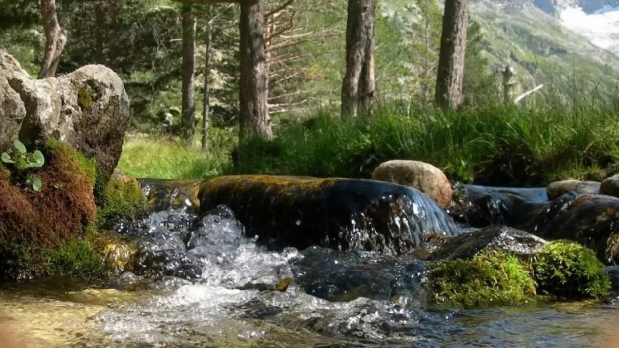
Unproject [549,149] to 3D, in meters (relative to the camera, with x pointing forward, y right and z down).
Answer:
(7.73, 2.57, -0.26)

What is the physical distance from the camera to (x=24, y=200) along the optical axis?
13.4 feet

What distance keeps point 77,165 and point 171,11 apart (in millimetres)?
10439

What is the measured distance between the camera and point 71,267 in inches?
162

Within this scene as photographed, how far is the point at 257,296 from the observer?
3.68m

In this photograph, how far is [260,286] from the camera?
3.97 metres

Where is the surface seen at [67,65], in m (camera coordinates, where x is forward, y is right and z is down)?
(14.10, -4.71, -2.11)

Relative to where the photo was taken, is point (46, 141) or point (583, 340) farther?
point (46, 141)

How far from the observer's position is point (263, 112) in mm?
10590

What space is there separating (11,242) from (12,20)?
23.5 ft

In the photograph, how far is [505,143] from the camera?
26.5 ft

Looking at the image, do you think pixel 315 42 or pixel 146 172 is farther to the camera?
pixel 315 42

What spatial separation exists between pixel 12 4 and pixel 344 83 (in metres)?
4.89

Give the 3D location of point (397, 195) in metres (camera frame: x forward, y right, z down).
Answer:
(5.29, 0.65, 0.16)

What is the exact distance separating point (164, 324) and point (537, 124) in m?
5.96

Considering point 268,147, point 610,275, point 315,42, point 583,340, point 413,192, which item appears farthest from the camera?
point 315,42

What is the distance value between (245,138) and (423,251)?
5415 mm

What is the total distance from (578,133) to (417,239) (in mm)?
3485

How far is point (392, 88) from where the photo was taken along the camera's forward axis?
1283cm

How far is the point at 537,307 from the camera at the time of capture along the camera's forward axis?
11.9 ft

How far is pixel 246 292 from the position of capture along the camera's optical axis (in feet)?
12.4

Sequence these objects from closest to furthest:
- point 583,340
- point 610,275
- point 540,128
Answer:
point 583,340 < point 610,275 < point 540,128

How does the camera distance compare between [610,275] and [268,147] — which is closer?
[610,275]
